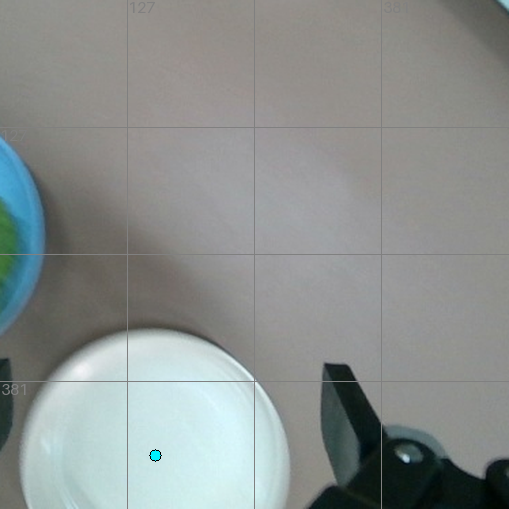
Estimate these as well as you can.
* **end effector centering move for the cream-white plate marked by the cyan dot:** 0.03 m left, then 0.18 m down
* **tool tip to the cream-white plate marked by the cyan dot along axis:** 0.23 m
